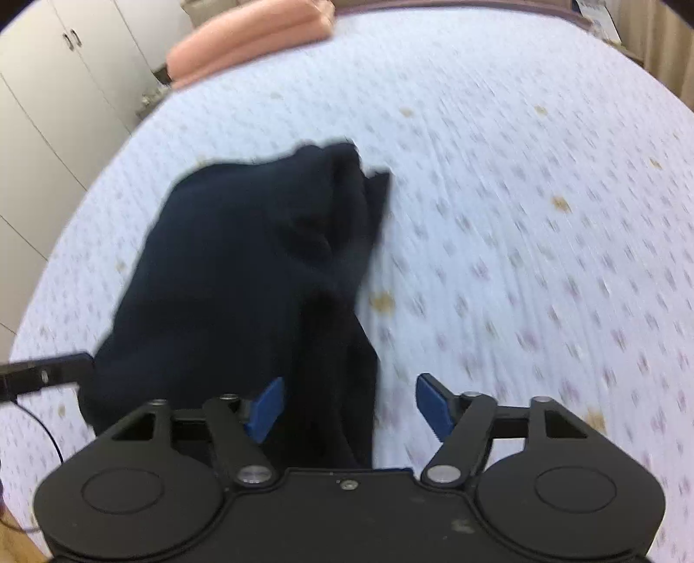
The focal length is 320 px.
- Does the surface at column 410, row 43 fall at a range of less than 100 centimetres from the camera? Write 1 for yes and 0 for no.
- 1
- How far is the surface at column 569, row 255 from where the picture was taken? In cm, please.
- Estimated at 25.0 centimetres.
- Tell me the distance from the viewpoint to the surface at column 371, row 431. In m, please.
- 0.207 metres.
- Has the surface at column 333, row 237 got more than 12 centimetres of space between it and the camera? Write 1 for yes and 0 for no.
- 1
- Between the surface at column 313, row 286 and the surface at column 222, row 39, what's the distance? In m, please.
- Around 1.165 metres.
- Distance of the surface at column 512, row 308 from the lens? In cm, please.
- Approximately 24.0 centimetres.
